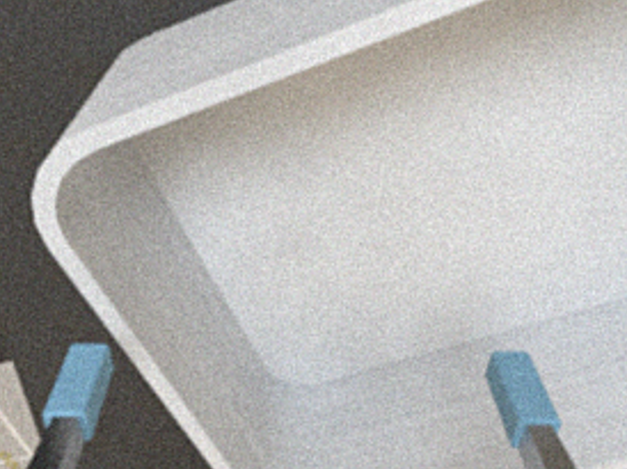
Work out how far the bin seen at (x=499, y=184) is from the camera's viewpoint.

0.198 meters

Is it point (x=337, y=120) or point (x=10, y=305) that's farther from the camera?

point (x=10, y=305)

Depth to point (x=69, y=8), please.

0.157 meters

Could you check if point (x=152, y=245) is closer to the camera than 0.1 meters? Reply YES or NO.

NO

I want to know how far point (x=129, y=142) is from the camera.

0.178 meters

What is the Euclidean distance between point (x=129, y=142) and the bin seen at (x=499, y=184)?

0.122 meters

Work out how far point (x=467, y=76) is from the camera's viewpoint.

0.175 meters

